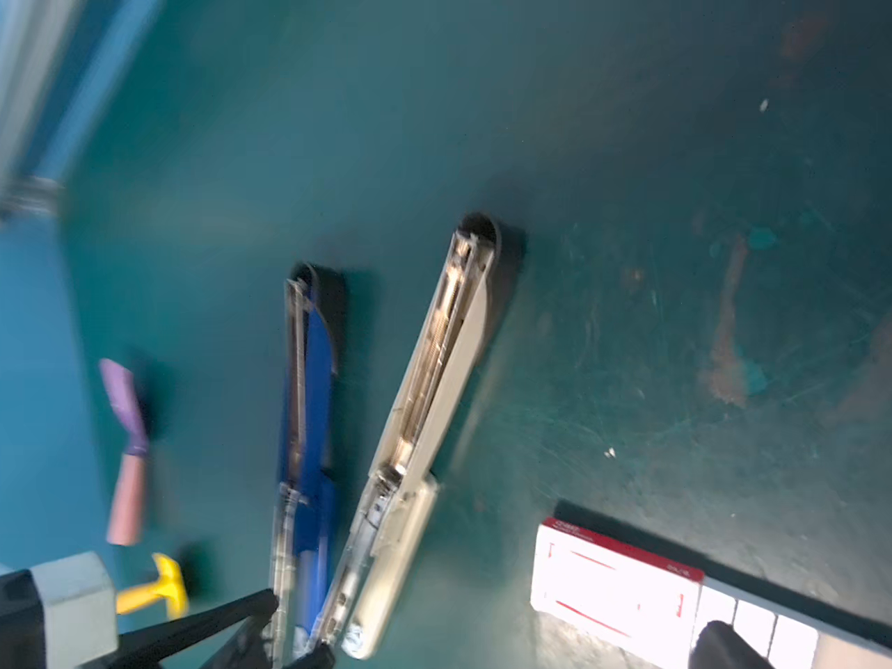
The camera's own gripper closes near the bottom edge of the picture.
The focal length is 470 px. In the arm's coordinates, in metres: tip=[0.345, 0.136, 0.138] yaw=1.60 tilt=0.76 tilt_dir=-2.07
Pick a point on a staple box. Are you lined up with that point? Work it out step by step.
Staple box: pixel (617, 585)
Where the gripper would land if lowered vertically: (662, 482)
Offset right in the image ≈ -0.013 m
Offset up in the image ≈ -0.041 m
Image right, in the arm's axes = (cos(yaw), sin(yaw)) = (cos(1.60), sin(1.60)) = (-0.029, 1.000)
Image up, in the arm's axes = (-sin(yaw), cos(yaw)) = (-1.000, -0.029)
Move = offset right × image right + offset up × image up = -0.013 × (-0.029, 1.000) + (-0.041) × (-1.000, -0.029) = (0.041, -0.012) m
New position = tip + move = (0.345, 0.136) + (0.041, -0.012) = (0.386, 0.124) m
Distance to move = √(0.041² + (-0.012)²) = 0.043 m
Lined up (within 0.02 m)? 0.043 ≥ 0.02, so no
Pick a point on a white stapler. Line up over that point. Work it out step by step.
White stapler: pixel (436, 390)
Where the gripper would land if lowered vertically: (662, 482)
Offset right in the image ≈ -0.106 m
Offset up in the image ≈ 0.030 m
Image right, in the arm's axes = (cos(yaw), sin(yaw)) = (cos(1.60), sin(1.60)) = (-0.029, 1.000)
Image up, in the arm's axes = (-sin(yaw), cos(yaw)) = (-1.000, -0.029)
Move = offset right × image right + offset up × image up = -0.106 × (-0.029, 1.000) + 0.030 × (-1.000, -0.029) = (-0.027, -0.107) m
New position = tip + move = (0.345, 0.136) + (-0.027, -0.107) = (0.318, 0.029) m
Distance to move = √((-0.027)² + (-0.107)²) = 0.110 m
Lined up before moving (within 0.02 m)? 0.110 ≥ 0.02, so no
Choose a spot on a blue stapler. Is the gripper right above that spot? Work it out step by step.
Blue stapler: pixel (316, 404)
Where the gripper would land if lowered vertically: (662, 482)
Offset right in the image ≈ -0.210 m
Offset up in the image ≈ 0.013 m
Image right, in the arm's axes = (cos(yaw), sin(yaw)) = (cos(1.60), sin(1.60)) = (-0.029, 1.000)
Image up, in the arm's axes = (-sin(yaw), cos(yaw)) = (-1.000, -0.029)
Move = offset right × image right + offset up × image up = -0.210 × (-0.029, 1.000) + 0.013 × (-1.000, -0.029) = (-0.007, -0.210) m
New position = tip + move = (0.345, 0.136) + (-0.007, -0.210) = (0.338, -0.074) m
Distance to move = √((-0.007)² + (-0.210)²) = 0.210 m
Lined up (within 0.02 m)? 0.210 ≥ 0.02, so no
